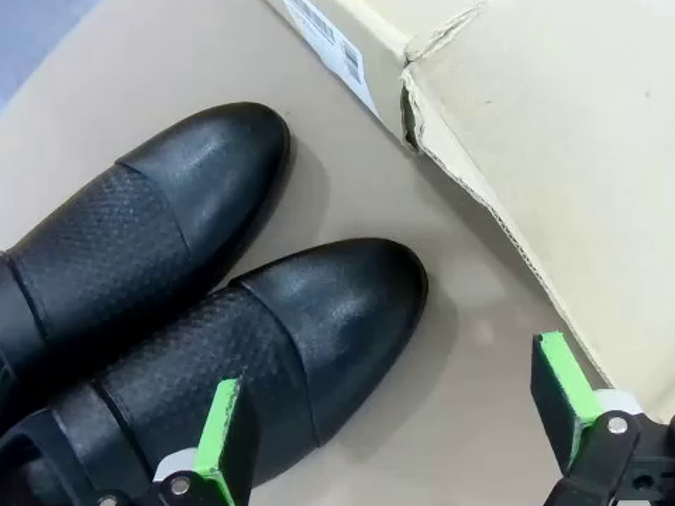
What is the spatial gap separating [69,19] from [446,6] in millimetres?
1568

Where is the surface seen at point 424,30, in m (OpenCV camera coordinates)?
(0.047, -0.115, 0.247)

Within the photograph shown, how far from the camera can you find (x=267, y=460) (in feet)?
0.706

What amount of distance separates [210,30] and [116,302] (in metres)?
0.166

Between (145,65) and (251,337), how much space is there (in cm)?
18.2

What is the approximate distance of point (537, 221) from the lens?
148 millimetres

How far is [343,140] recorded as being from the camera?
0.256 meters

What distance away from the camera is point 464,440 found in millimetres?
238

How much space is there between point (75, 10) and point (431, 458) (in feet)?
5.488

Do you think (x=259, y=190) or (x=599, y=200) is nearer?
(x=599, y=200)

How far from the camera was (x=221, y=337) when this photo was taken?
209 mm

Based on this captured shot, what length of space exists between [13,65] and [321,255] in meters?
1.723

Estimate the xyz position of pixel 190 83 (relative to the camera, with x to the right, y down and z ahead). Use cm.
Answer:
(-8.3, -9.7, 27.3)

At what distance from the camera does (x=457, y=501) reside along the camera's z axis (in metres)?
0.237

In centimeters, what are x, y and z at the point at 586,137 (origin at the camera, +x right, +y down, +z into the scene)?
(7.7, -3.5, 14.2)

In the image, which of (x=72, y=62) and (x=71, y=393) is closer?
(x=71, y=393)

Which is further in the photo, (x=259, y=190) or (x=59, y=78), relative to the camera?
(x=59, y=78)

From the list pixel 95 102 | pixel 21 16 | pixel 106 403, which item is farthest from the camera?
pixel 21 16

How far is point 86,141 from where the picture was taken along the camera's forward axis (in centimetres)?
28.4

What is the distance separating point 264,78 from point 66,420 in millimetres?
197

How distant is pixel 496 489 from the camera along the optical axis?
0.233 meters

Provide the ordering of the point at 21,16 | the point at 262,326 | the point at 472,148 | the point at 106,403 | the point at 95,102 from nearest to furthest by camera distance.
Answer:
the point at 472,148
the point at 106,403
the point at 262,326
the point at 95,102
the point at 21,16

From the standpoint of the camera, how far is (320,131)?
25.8 centimetres
